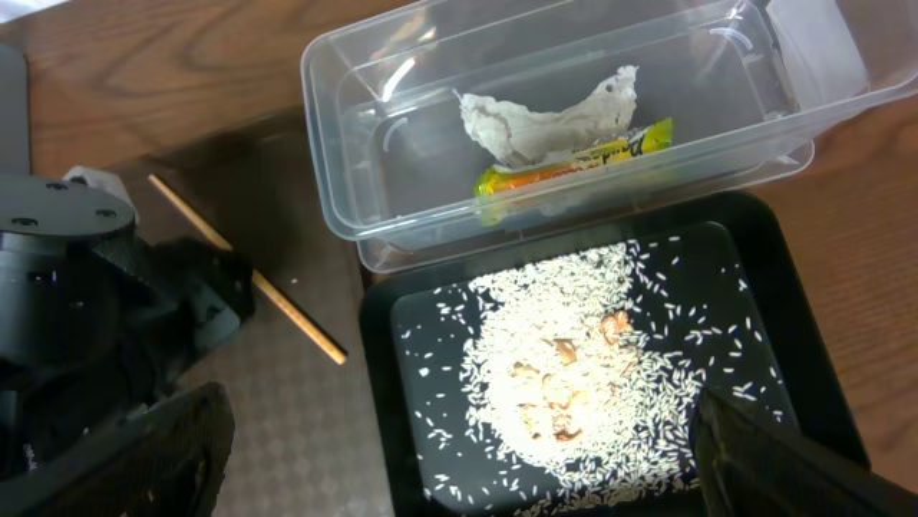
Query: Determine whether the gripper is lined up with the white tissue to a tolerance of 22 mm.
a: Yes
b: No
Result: b
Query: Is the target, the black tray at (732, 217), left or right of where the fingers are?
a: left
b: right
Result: b
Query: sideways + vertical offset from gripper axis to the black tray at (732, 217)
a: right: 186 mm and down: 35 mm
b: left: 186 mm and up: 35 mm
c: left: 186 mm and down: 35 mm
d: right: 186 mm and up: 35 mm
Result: a
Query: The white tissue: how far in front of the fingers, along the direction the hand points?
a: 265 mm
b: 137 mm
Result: a
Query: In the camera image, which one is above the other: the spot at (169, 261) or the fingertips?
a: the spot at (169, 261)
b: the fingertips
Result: a
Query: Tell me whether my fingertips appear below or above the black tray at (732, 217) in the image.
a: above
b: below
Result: b
